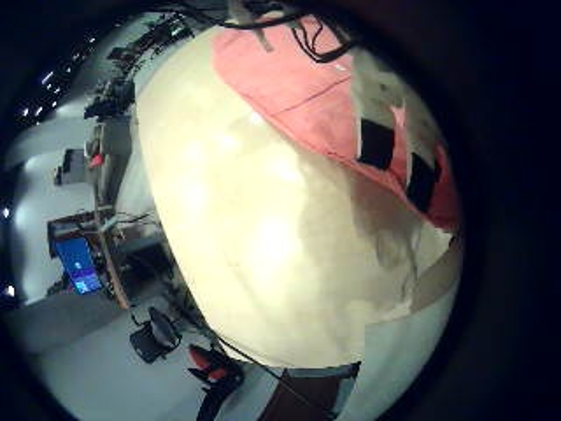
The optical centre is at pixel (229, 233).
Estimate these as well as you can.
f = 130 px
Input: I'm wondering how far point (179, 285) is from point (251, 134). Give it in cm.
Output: approximately 189.3cm
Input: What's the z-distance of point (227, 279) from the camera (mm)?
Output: approximately 174mm
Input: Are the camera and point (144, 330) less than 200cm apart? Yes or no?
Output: yes
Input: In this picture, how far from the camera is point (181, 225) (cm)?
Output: approximately 20.0cm
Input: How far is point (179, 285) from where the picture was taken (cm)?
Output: approximately 167.1cm
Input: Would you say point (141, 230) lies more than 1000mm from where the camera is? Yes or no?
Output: yes
